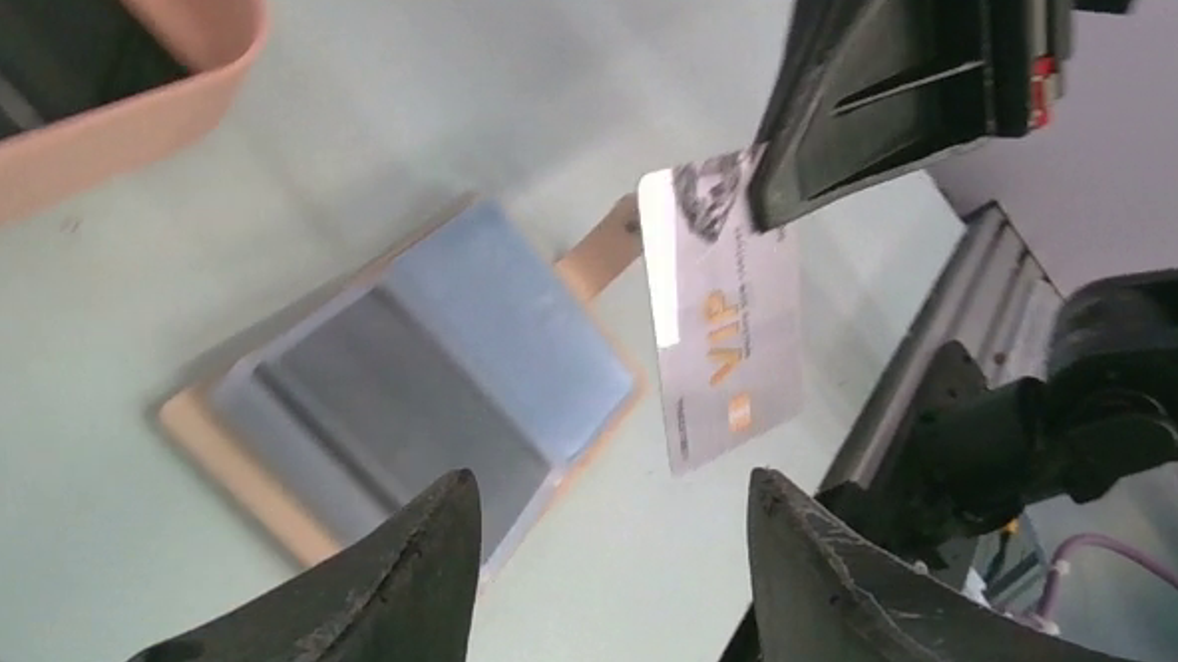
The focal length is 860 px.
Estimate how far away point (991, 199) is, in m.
0.692
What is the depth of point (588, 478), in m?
0.324
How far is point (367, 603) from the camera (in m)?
0.088
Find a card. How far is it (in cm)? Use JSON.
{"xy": [719, 265], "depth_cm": 23.3}
